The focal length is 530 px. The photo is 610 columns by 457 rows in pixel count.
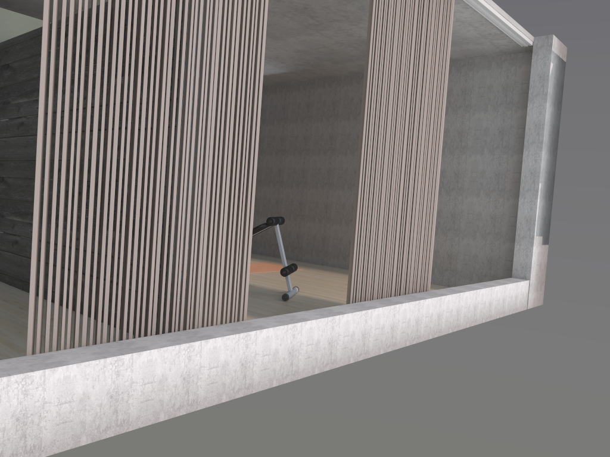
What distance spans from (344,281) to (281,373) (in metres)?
3.61

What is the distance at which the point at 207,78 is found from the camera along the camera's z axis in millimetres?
2464

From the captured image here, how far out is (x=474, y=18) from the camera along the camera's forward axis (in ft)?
16.5

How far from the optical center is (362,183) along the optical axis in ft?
11.4

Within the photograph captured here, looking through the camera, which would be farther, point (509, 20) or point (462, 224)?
point (462, 224)

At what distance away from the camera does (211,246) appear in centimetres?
262

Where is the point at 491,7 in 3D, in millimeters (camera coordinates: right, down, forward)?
(1659, -1972, 4708)

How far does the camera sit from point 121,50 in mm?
2132

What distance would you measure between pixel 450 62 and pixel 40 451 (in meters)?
6.11

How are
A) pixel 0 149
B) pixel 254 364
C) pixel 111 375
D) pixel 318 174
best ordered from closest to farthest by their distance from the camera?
pixel 111 375, pixel 254 364, pixel 0 149, pixel 318 174

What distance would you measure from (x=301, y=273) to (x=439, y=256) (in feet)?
5.73

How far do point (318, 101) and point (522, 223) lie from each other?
3615 mm

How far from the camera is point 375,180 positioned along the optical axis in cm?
359

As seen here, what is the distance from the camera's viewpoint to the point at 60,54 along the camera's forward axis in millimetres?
1956

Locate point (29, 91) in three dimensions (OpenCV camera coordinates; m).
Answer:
(-2.27, -1.13, 4.35)

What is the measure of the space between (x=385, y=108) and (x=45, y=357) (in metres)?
2.58

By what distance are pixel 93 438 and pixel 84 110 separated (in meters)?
2.52

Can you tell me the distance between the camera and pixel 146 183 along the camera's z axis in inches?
89.3

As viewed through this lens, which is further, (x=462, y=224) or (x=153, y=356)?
(x=462, y=224)

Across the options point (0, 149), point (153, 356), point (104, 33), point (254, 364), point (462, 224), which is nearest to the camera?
point (153, 356)

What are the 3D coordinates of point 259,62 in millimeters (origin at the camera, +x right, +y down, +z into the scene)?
(-233, -847, 2697)

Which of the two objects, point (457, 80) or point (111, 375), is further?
point (457, 80)

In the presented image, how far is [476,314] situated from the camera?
4.57m
